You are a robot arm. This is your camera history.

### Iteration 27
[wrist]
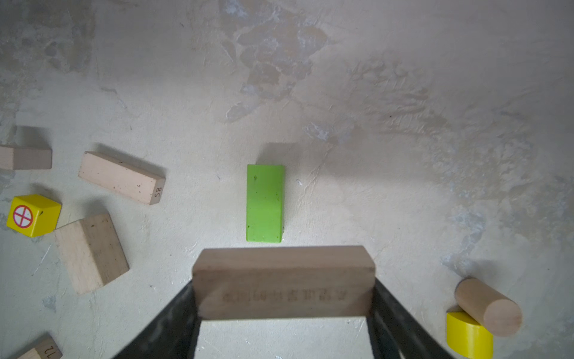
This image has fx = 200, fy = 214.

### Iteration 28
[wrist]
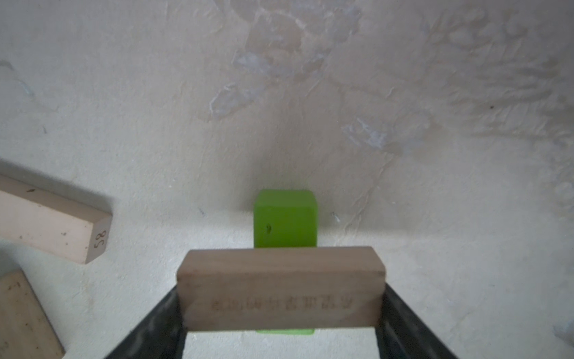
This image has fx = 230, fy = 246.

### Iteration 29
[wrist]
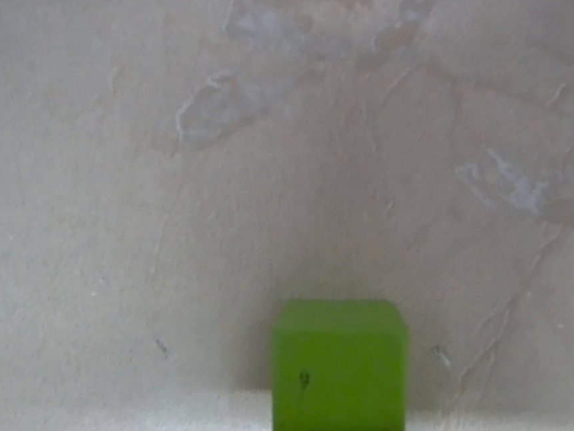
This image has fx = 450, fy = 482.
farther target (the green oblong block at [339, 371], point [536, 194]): point [536, 194]
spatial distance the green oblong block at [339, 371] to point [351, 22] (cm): 8.1
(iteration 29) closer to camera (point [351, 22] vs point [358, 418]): point [358, 418]
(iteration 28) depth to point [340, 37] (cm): 11.9
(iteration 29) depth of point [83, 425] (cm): 13.1
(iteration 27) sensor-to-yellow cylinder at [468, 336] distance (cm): 17.6
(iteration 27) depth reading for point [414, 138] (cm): 18.5
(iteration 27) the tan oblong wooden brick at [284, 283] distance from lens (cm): 8.4
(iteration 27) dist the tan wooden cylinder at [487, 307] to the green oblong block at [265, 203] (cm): 19.4
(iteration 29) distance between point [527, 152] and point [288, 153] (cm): 6.3
